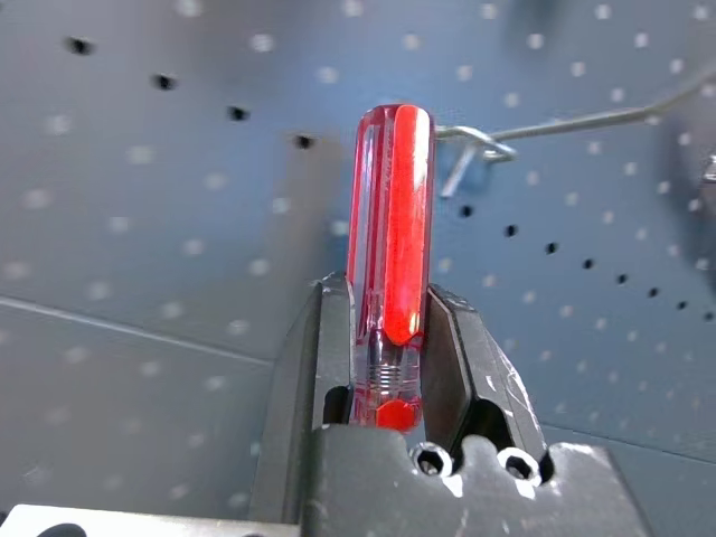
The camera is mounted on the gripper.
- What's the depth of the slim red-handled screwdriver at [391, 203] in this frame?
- 11.8 cm
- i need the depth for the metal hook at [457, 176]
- 17.9 cm
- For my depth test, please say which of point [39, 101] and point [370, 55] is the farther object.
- Point [370, 55]
